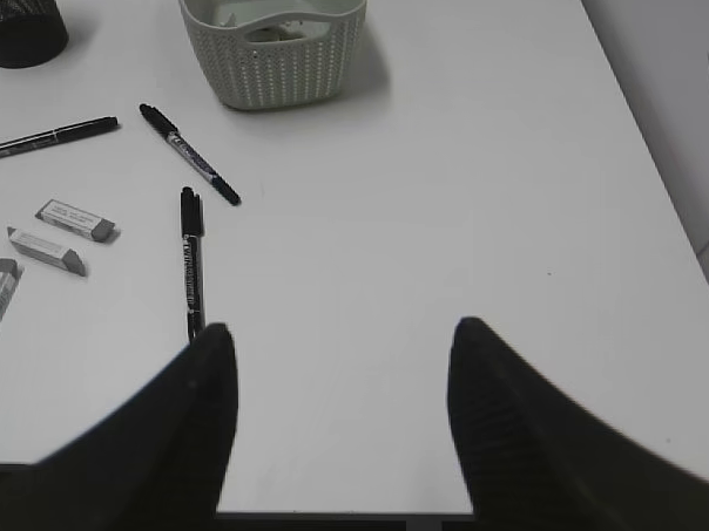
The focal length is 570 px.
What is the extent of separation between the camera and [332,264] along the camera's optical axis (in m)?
0.418

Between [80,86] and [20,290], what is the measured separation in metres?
0.220

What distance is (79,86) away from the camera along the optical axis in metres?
0.521

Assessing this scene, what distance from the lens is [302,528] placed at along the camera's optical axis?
33.7cm

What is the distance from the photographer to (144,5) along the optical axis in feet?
1.955

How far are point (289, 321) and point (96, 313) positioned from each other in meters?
0.129

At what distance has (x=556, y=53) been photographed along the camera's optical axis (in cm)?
57.1

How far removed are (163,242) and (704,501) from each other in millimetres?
405

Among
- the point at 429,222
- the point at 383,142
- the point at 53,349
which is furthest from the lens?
the point at 383,142

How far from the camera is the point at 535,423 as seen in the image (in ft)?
0.266

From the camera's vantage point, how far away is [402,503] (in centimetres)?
32.7

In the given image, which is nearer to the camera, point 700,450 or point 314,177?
point 700,450

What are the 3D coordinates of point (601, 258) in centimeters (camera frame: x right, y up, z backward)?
(18.3, 0.5, -43.0)

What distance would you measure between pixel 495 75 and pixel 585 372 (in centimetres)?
30.4

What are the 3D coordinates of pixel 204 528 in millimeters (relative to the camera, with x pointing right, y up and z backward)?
(-25, -44, -100)

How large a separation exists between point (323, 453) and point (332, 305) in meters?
0.100

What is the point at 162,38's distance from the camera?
56.5 centimetres

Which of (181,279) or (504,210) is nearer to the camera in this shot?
(181,279)

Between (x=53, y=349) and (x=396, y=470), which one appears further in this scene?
(x=53, y=349)

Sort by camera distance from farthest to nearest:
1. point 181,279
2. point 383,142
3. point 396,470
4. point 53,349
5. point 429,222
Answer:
point 383,142 → point 429,222 → point 181,279 → point 53,349 → point 396,470

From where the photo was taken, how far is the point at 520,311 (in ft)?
1.315

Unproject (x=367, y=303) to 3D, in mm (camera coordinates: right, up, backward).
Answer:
(9, -26, -400)

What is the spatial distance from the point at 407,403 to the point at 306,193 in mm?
186
